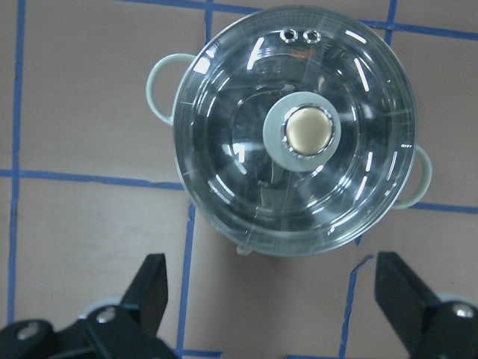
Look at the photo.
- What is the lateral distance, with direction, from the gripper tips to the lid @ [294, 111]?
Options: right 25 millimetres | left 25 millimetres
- right 25 millimetres
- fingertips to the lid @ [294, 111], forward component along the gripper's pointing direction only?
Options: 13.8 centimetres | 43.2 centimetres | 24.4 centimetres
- 13.8 centimetres
